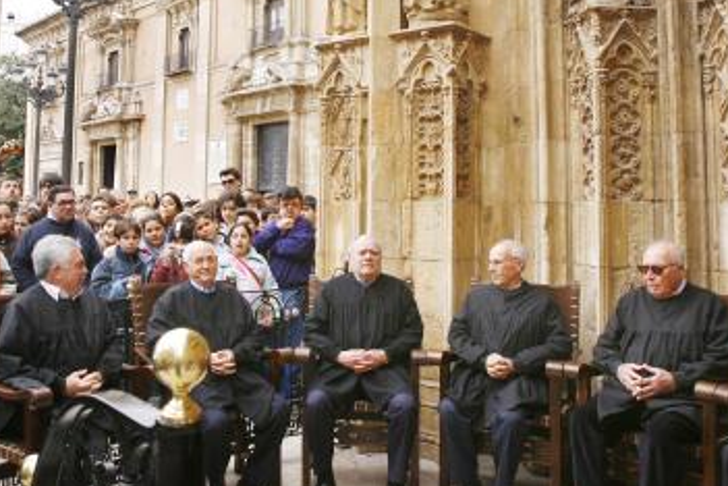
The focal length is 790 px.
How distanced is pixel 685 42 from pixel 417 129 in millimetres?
1743

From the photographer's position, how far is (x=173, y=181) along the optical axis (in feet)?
89.0

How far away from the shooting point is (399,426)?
460 centimetres

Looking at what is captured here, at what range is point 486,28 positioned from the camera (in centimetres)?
529

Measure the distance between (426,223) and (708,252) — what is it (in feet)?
5.66

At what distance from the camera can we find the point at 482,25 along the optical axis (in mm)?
5292

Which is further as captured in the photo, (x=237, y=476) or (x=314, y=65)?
(x=314, y=65)

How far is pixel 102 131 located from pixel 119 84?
2.01m

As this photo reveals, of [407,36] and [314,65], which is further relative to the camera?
[314,65]

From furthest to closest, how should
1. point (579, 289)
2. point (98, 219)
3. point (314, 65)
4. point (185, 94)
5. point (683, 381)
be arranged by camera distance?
point (185, 94) > point (314, 65) > point (98, 219) > point (579, 289) > point (683, 381)

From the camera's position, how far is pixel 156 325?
488 cm

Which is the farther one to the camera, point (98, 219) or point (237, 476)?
point (98, 219)

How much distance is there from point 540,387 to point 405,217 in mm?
1461

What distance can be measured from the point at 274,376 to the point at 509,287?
180 centimetres

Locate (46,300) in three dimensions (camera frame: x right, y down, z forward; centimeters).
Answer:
(-171, 29, 437)

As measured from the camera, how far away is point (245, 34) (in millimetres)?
24422

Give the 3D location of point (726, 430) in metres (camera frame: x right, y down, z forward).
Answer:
(1.90, 0.96, 4.30)

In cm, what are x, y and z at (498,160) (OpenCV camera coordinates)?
(90, -56, 526)

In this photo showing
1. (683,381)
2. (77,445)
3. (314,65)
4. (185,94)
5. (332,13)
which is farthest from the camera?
(185,94)

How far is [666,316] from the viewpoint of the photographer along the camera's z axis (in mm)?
4194

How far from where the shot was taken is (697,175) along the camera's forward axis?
4.55m

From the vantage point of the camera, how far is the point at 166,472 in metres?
1.36

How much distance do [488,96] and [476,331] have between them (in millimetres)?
1583
